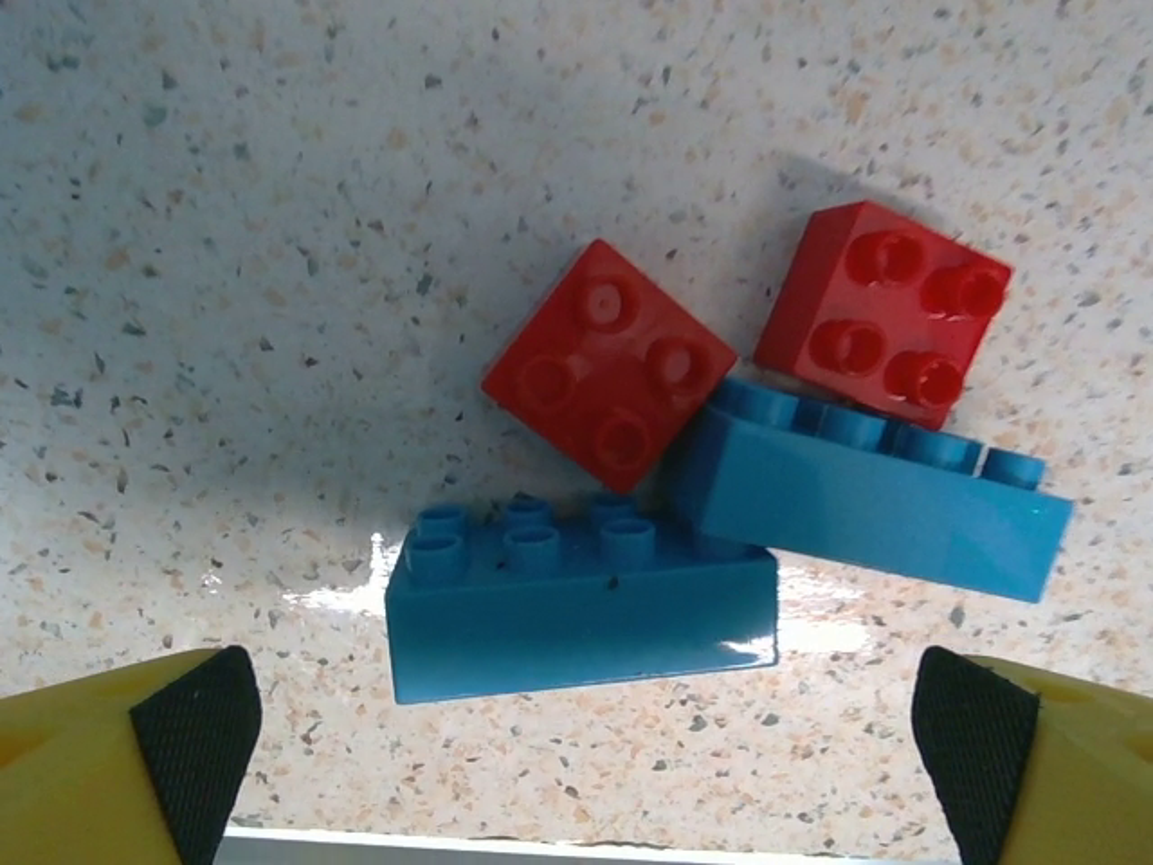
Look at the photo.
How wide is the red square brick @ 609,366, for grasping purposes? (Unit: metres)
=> 0.031 metres
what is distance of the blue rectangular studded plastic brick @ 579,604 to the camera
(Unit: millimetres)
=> 111 millimetres
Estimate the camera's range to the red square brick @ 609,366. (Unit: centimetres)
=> 11.5 centimetres
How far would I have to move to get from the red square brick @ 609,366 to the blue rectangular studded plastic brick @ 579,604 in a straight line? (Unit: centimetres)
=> 3.8 centimetres
